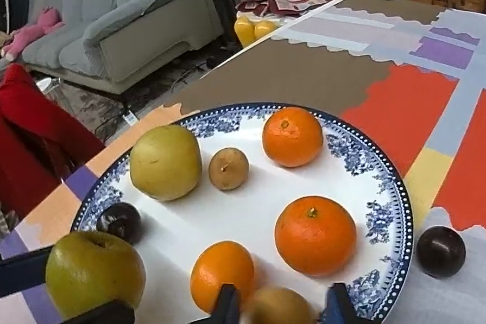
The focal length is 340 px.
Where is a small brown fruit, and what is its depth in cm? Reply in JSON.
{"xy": [227, 169], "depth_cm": 20.6}
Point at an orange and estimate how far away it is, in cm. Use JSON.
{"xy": [315, 232], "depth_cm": 15.5}
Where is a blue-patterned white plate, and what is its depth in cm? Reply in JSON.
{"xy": [351, 171], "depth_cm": 21.0}
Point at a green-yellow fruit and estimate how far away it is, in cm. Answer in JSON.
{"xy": [92, 269], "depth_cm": 12.1}
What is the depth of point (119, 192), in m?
0.223
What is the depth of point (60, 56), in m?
1.780
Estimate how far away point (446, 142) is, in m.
0.229
